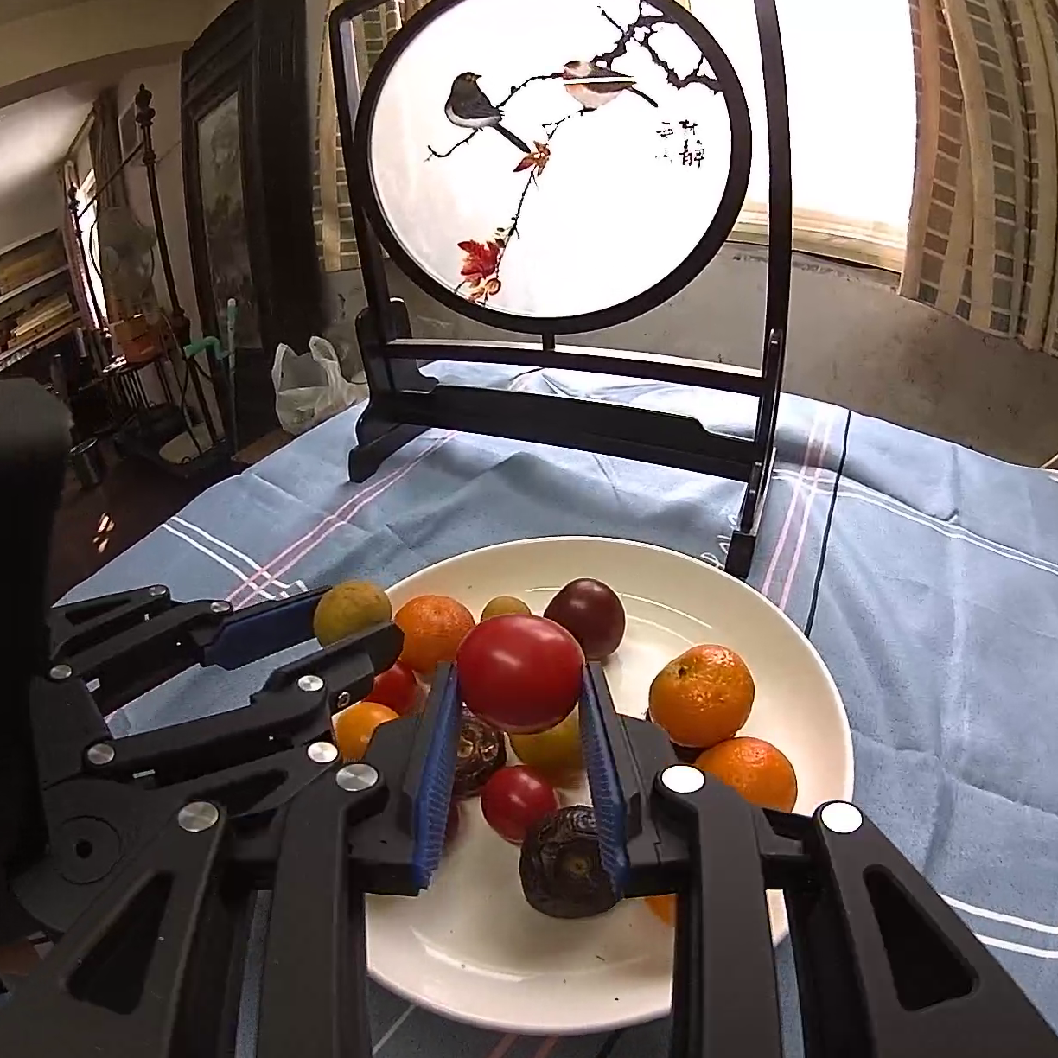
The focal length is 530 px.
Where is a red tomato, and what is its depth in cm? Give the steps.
Location: (520, 673)
Opposite edges: (488, 723), (551, 621)
Span in pixels = √((551 − 488)² + (723 − 621)²) = 120 px
Real span ≈ 2.8 cm
Distance = focal length × real span ÷ span in pixels = 530 × 2.8 ÷ 120 = 12.4 cm
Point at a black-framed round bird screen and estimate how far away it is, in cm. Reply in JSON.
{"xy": [562, 181], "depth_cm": 30.5}
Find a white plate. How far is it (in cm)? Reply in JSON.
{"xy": [795, 639], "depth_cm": 23.3}
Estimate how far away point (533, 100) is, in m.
0.27
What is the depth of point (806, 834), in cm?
6.7
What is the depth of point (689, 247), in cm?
30.0
